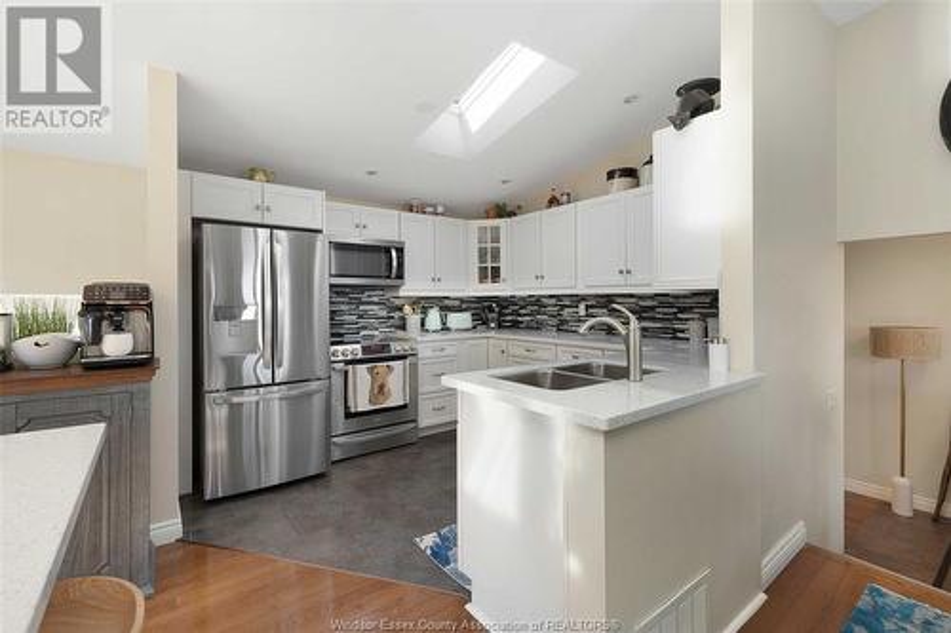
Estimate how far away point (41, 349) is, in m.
1.840
